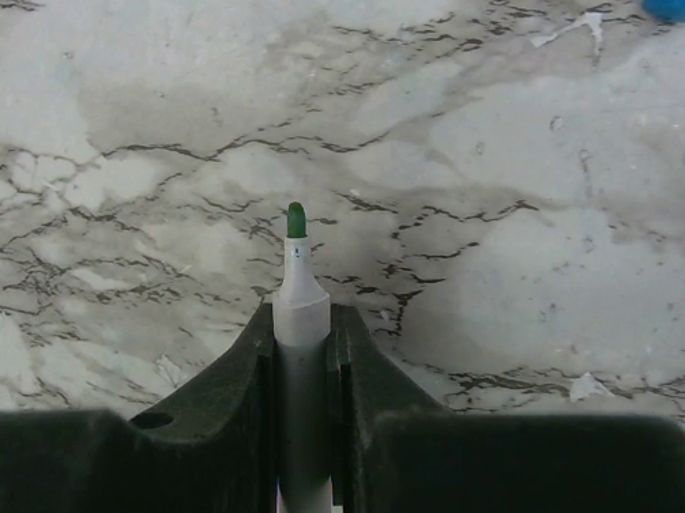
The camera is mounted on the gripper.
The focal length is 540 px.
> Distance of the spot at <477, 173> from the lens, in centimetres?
13.6 centimetres.
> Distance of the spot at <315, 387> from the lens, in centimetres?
11.5 centimetres.
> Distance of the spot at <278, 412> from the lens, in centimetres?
11.2 centimetres.
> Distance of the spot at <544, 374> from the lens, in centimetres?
14.5 centimetres.
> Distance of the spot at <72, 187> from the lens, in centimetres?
16.3 centimetres.
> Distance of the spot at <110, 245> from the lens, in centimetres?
16.5 centimetres.
